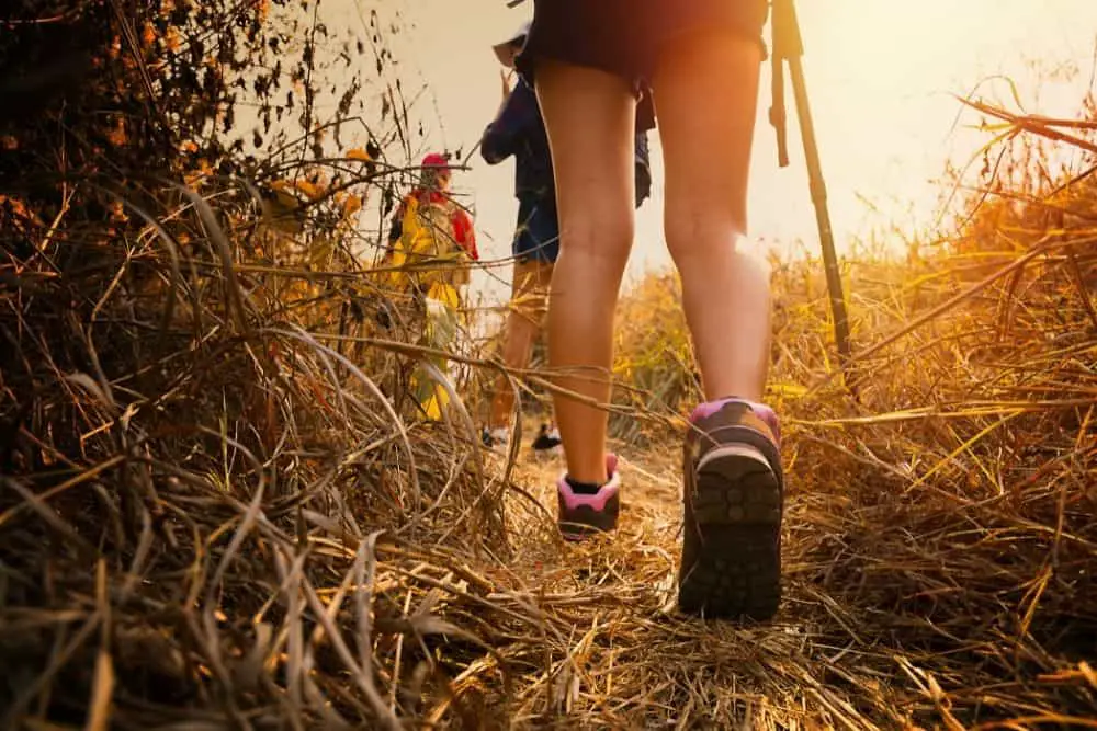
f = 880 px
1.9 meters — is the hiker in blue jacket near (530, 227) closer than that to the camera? Nope
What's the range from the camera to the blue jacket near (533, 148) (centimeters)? About 336 centimeters
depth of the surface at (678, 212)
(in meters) About 1.76 meters
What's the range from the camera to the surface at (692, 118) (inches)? About 68 inches
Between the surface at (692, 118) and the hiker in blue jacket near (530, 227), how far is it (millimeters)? About 1848 millimeters
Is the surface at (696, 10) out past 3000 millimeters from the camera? Nope
